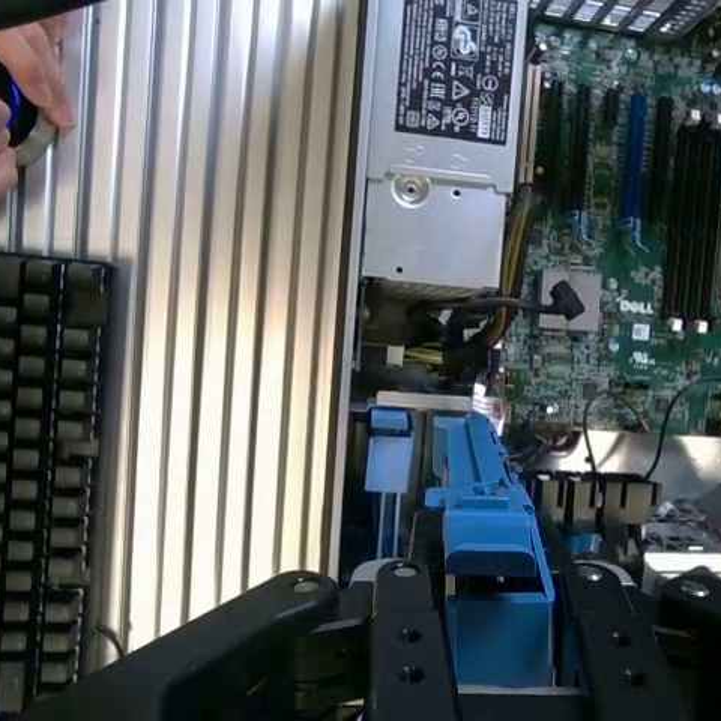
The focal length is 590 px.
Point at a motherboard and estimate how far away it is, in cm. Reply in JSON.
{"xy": [687, 158], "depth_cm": 43.4}
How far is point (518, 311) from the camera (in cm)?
42.6
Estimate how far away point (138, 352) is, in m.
0.410
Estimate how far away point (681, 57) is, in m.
0.432
